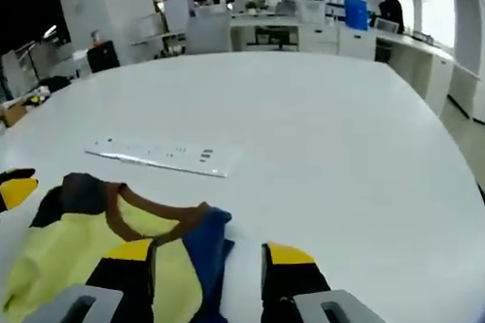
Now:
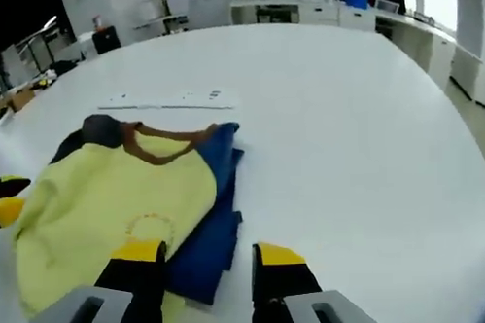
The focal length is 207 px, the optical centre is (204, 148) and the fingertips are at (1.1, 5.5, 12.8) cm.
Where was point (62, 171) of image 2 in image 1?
[42, 248]
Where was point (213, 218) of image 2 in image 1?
[197, 322]
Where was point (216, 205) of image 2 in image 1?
[201, 308]
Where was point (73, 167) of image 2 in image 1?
[53, 244]
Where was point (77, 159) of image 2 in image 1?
[56, 233]
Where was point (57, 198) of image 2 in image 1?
[40, 279]
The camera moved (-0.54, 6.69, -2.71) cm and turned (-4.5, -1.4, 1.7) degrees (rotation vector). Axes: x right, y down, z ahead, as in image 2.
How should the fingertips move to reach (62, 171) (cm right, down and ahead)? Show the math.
Same point in image 1: (42, 248)
Lens distortion: too large to triangulate
Depth by eye ≈ 18.4 cm
Right of the camera ≈ -15.3 cm
Down from the camera ≈ 2.5 cm
From the fingertips = (right, down, depth) − fingertips = (-15.3, 2.5, 18.4) − (1.1, 5.5, 12.8) = (-16.4, -3.0, 5.6) cm
Would closing now pinch that exact spot? no
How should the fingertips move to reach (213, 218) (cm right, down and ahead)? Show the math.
Same point in image 1: (197, 322)
Lens distortion: too large to triangulate
Depth by eye ≈ 14.8 cm
Right of the camera ≈ 0.7 cm
Down from the camera ≈ 5.2 cm
From the fingertips = (right, down, depth) − fingertips = (0.7, 5.2, 14.8) − (1.1, 5.5, 12.8) = (-0.4, -0.3, 2.0) cm
Would closing now pinch that exact spot? no
